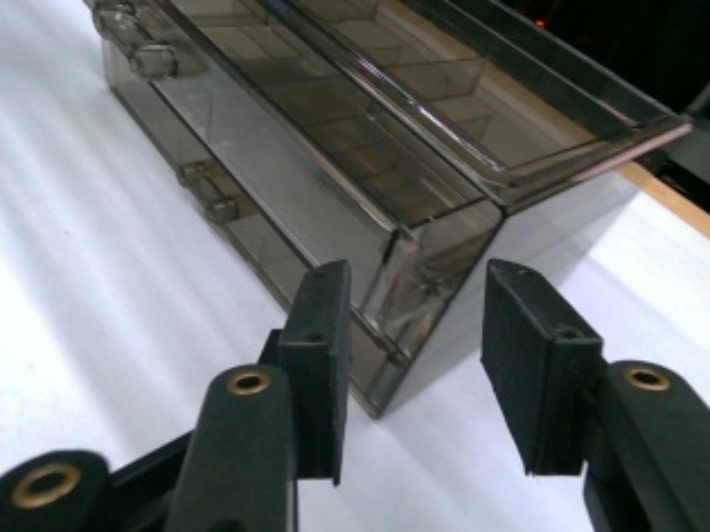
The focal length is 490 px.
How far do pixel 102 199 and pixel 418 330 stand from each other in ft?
0.52

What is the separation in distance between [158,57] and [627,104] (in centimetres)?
19.1

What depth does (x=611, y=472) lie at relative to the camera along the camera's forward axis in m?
0.07

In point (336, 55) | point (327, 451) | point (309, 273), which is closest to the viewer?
point (327, 451)

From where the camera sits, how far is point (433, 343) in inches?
5.85

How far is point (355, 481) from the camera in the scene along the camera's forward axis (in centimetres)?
16.3

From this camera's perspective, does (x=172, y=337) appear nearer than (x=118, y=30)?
Yes

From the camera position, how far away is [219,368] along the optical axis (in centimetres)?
17.8

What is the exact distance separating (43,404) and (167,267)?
6.7cm

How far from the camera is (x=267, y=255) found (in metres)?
0.20

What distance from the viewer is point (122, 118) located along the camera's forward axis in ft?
0.85

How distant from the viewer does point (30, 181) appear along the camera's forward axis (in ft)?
0.71

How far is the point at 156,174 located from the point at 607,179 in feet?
0.64

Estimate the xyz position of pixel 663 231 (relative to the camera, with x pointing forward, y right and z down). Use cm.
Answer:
(32.9, 21.4, -2.4)

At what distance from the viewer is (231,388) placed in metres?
0.07

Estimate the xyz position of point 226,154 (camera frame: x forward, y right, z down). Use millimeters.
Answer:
(191, -49, -43)

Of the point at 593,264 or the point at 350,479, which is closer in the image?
the point at 350,479

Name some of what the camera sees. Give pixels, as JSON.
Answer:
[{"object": "box", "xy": [352, 131]}]
